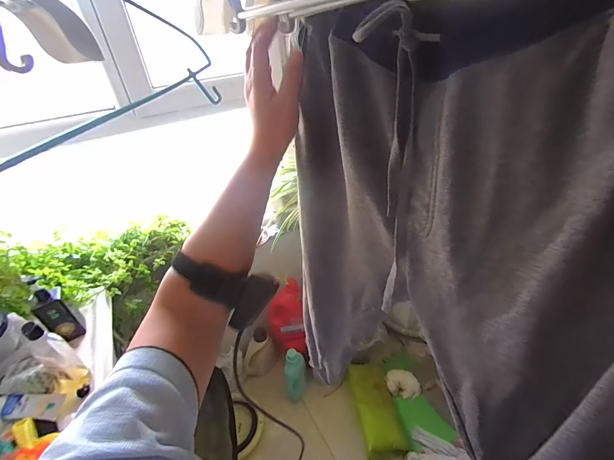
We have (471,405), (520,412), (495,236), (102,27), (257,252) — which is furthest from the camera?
(257,252)

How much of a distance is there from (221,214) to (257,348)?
139.3 centimetres

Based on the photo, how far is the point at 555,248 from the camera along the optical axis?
23.4 centimetres

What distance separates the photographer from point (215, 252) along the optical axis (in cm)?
33.5

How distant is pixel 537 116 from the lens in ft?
0.706

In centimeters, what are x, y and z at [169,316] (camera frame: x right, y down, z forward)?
(-14.6, 9.2, 32.6)

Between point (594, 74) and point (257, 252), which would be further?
point (257, 252)

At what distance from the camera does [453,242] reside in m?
0.300

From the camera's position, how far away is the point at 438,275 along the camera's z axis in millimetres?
338

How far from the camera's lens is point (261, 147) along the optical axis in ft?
1.078

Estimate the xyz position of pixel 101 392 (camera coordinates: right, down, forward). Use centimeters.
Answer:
(-17.0, 13.5, 25.3)

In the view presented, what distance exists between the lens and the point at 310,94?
0.375 metres

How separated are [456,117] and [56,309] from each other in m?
0.911

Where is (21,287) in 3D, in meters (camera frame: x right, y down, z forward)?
(-0.694, 0.140, 0.746)

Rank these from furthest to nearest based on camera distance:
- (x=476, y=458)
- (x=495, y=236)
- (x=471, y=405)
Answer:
(x=476, y=458), (x=471, y=405), (x=495, y=236)

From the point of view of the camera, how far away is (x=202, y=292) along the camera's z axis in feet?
1.090

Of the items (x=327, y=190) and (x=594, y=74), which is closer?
(x=594, y=74)

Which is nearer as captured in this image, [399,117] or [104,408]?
[104,408]

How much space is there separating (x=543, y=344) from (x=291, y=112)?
32.6 centimetres

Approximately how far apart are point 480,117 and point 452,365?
0.993ft

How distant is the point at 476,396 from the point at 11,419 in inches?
33.94

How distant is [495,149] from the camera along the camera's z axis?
24.2 cm

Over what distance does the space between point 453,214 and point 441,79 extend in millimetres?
119
